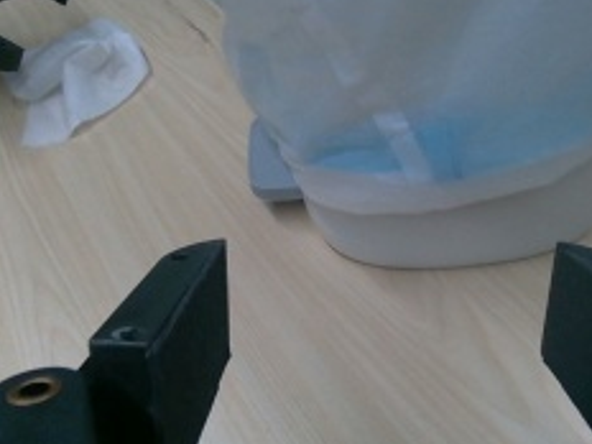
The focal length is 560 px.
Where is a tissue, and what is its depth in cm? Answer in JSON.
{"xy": [80, 77], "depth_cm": 42.7}
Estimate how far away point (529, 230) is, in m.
0.289
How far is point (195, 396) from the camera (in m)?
0.082
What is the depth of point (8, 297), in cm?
32.1
